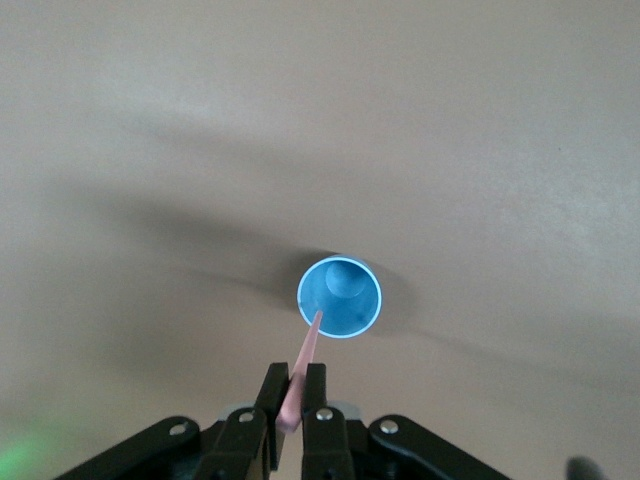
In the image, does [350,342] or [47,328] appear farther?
[47,328]

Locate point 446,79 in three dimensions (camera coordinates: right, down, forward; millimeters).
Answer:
(137, -179, 426)

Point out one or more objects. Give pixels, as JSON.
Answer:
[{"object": "chopstick", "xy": [303, 371]}]

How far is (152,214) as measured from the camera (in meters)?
0.485

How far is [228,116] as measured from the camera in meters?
0.460

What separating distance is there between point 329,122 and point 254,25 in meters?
0.143

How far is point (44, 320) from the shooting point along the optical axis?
0.522 meters

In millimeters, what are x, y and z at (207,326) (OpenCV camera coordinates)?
(-146, 108, 491)

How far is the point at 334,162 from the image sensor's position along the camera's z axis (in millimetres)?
450

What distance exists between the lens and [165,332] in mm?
500

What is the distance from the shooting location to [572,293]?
0.431m

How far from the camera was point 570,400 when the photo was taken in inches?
17.42

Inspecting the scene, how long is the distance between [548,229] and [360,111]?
249mm

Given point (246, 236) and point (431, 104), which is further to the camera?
point (246, 236)

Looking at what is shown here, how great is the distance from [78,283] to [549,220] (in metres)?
0.587

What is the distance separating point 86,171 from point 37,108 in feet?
0.333

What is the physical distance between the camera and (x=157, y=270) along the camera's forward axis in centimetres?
49.2

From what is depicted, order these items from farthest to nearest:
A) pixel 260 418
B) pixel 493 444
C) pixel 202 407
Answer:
pixel 202 407 > pixel 493 444 > pixel 260 418
